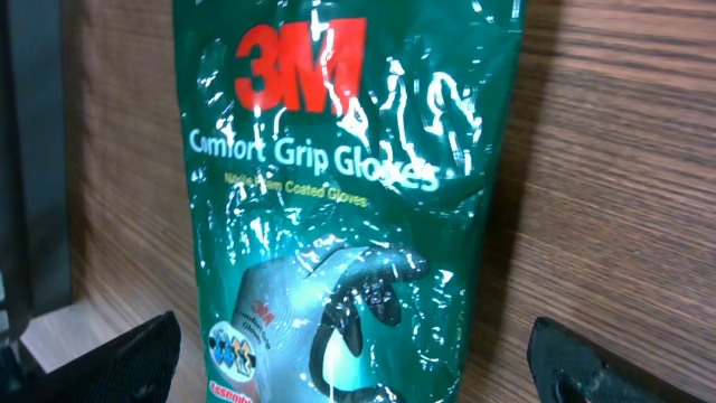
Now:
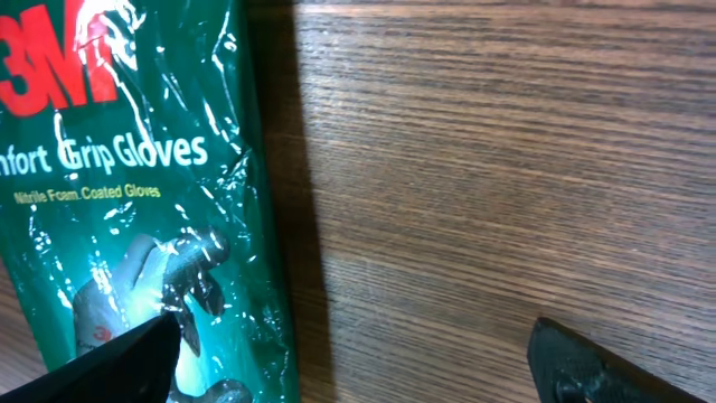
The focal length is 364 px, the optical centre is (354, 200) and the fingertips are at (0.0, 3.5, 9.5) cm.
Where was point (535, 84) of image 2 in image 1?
out of view
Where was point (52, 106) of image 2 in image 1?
[282, 106]
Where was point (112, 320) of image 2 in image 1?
[274, 299]
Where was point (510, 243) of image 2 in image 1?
out of view
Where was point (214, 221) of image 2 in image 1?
[418, 243]
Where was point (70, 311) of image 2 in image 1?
[239, 281]
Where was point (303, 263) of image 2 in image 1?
[482, 297]
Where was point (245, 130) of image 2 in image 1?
[487, 171]
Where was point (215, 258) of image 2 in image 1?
[404, 274]
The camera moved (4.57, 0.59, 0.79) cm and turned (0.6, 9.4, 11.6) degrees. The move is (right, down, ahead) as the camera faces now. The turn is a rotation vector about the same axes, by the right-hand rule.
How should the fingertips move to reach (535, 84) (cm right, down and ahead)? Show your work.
Same point in image 1: out of view, so can't triangulate
Depth by eye ≈ 8.6 cm
Right of the camera = (x - centre x) × depth / focal length = (535 - 354) × 8.6 / 364 = 4.3 cm
Down from the camera = (y - centre y) × depth / focal length = (84 - 200) × 8.6 / 364 = -2.7 cm
Offset = (right, down, depth) - fingertips = (4.3, -2.7, 8.6) - (0.0, 3.5, 9.5) = (4.3, -6.2, -0.9) cm
Between the fingers? no
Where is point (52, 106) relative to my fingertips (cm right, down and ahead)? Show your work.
Same point in image 1: (282, 106)
Lens distortion: small
With the camera's turn undone = (282, 106) rotated by (-0.6, -9.4, -11.6) degrees = (200, 129)
Disparity in x = 200 - 52 = 148 px
Pixels from centre = 200 - 354 = -154 px
Depth = (focal length × move right - pixels from centre × move ahead) / disparity = (364 × 4.57 - (-154) × 0.79) / 148 = (1663.48 - (-121.66)) / 148 = 1785.14 / 148 = 12.1 cm
Right of the camera = (x - centre x) × depth / focal length = (52 - 354) × 12.1 / 364 = -10.0 cm
Down from the camera = (y - centre y) × depth / focal length = (106 - 200) × 12.1 / 364 = -3.1 cm
Offset = (right, down, depth) - fingertips = (-10.0, -3.1, 12.1) - (0.0, 3.5, 9.5) = (-10.0, -6.6, 2.6) cm
Between the fingers? no
